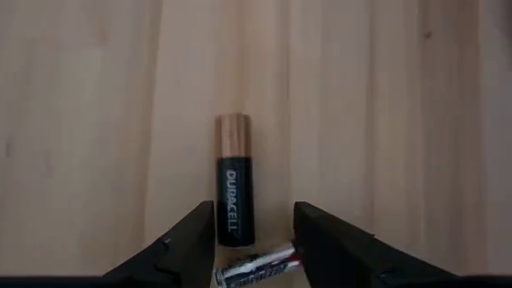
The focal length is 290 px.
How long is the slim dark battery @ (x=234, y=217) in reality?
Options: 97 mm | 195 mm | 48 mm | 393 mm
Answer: 48 mm
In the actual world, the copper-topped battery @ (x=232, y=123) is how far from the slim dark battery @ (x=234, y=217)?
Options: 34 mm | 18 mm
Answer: 34 mm
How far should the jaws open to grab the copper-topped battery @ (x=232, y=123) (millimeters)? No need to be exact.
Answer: 13 mm
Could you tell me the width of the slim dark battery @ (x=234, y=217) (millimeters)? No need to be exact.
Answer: 12 mm
